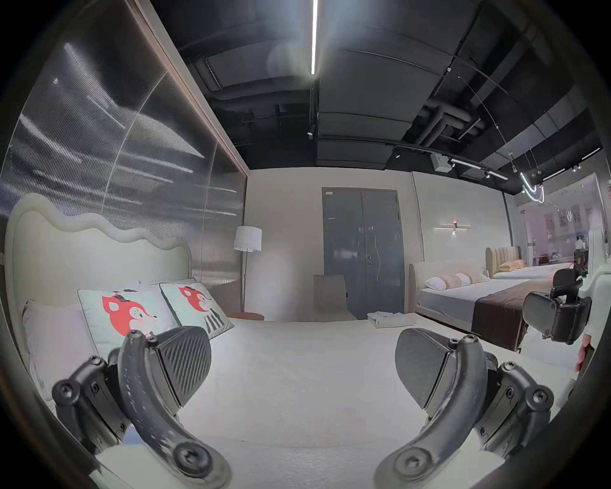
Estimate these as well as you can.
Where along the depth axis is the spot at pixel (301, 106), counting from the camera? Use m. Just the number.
2.65
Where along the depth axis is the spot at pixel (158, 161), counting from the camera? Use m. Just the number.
1.01
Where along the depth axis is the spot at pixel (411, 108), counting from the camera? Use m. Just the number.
1.58
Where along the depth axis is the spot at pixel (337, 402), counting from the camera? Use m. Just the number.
0.41
